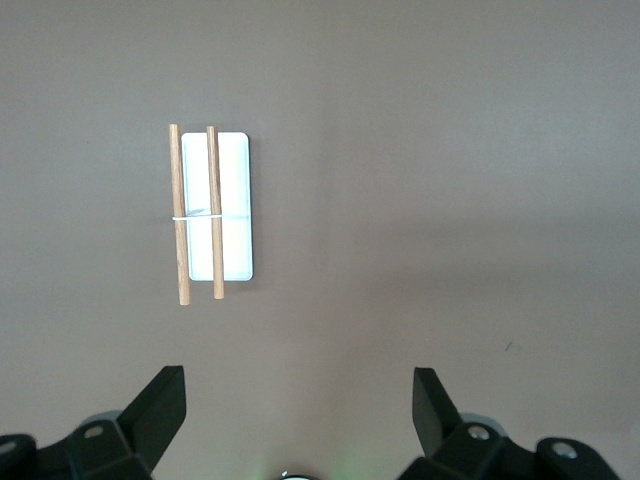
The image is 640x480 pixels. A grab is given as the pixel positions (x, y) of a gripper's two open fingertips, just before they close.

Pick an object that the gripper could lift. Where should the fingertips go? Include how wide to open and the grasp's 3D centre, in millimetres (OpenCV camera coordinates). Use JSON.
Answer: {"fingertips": [[201, 213], [231, 214]], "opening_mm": 44, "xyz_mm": [-155, -44, 564]}

